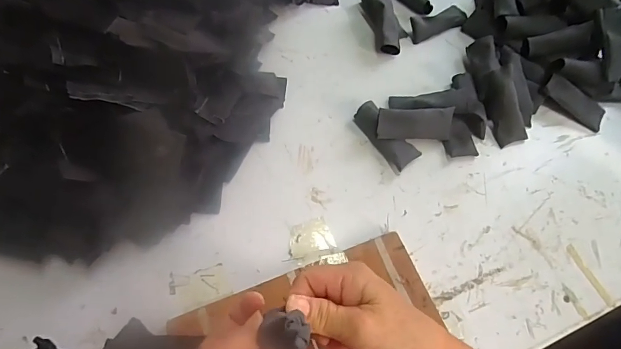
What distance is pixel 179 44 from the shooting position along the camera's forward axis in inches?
17.37

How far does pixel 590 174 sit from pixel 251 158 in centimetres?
46.2

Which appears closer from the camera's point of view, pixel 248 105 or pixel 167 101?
pixel 167 101

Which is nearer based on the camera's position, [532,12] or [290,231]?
[290,231]

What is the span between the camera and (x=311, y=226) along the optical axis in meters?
0.490

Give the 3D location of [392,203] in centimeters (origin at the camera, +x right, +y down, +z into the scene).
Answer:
(10.6, 3.7, 50.9)

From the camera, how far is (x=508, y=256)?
479mm

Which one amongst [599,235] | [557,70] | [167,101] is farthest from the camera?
[557,70]

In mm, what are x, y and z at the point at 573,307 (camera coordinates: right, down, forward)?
(306, 155, 454)

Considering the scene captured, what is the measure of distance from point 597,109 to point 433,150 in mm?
262

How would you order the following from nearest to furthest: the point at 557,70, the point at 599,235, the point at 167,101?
the point at 167,101 → the point at 599,235 → the point at 557,70

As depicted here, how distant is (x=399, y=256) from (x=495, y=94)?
0.269m

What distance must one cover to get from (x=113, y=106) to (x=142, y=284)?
196mm

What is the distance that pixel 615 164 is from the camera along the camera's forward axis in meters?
0.545

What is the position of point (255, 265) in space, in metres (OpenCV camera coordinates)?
(-0.063, 0.106, 0.467)

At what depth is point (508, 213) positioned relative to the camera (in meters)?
0.505

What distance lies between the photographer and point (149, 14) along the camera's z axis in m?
0.447

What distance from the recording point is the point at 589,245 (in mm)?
486

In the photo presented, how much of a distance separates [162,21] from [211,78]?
3.09 inches

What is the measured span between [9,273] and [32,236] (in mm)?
60

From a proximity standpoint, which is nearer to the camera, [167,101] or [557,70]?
[167,101]

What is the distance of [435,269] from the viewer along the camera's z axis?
46.7cm

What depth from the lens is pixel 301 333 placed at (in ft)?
0.700
